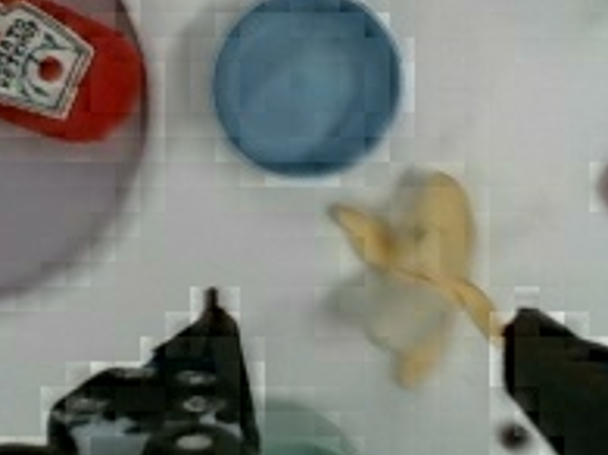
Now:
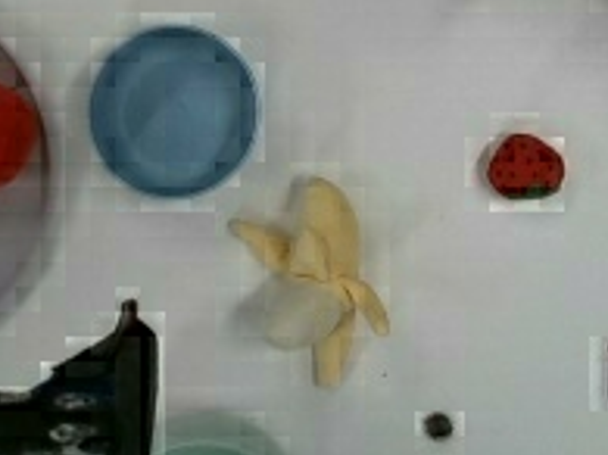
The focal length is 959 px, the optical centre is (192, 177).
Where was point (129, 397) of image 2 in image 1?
on the gripper
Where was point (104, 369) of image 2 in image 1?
on the gripper
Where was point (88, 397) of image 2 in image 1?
on the gripper
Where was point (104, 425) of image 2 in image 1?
on the gripper
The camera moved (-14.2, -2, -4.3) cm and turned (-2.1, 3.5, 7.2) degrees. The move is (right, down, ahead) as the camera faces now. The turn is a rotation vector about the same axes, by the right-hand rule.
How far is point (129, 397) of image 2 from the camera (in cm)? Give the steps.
In image 1: it moves with the camera, so can't triangulate
Depth ≈ 12.6 cm
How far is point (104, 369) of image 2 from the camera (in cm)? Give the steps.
In image 1: it moves with the camera, so can't triangulate
Depth ≈ 13.4 cm
